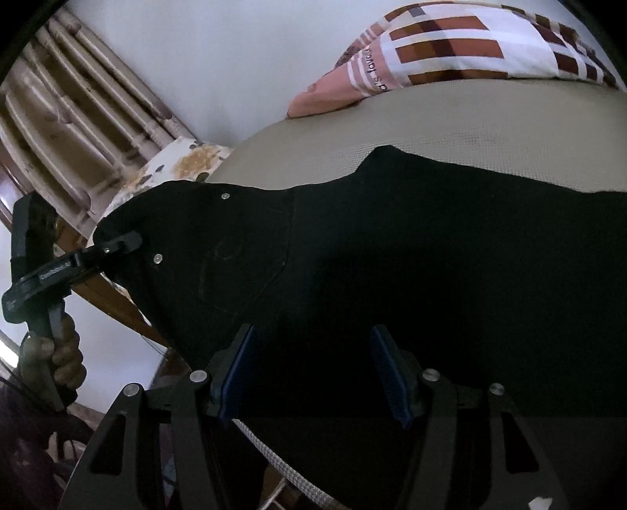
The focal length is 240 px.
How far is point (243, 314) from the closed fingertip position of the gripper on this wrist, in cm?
7.4

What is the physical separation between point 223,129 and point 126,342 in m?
1.218

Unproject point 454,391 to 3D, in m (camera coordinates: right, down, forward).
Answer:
(0.048, 0.042, 0.063)

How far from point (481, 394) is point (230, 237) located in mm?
221

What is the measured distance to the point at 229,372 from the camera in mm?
80

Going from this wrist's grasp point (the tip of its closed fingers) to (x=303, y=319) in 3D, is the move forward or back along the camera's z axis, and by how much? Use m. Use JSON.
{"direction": "forward", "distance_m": 0.027}

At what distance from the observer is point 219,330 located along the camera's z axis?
0.173 m

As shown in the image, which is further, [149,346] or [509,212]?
[149,346]

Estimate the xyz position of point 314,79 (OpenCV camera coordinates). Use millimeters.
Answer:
(7, -541, 547)

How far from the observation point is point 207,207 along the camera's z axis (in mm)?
235

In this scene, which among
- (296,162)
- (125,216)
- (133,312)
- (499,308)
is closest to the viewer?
(499,308)

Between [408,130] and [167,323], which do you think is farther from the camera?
[408,130]

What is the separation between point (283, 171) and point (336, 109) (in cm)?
20.8

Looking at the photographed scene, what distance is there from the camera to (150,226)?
210 millimetres

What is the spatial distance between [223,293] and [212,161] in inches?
26.61

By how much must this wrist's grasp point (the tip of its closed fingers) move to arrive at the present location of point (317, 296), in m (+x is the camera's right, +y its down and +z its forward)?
(0.002, -0.016, 0.031)

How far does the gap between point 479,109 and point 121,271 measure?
42.4cm

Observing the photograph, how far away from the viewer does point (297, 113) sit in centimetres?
51.9

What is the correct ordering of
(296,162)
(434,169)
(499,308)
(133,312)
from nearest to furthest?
(499,308), (434,169), (296,162), (133,312)

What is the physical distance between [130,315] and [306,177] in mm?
1214

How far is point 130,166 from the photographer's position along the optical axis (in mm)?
777

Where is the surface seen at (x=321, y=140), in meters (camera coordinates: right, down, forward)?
(0.015, -0.203, 0.353)

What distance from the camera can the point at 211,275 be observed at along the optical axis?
0.197 metres

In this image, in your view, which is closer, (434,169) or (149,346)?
(434,169)

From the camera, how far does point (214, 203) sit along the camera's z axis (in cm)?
24.0

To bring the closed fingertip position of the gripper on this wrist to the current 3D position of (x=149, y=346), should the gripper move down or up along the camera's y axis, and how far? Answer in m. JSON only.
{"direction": "down", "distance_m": 0.429}

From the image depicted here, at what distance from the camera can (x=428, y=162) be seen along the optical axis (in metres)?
0.160
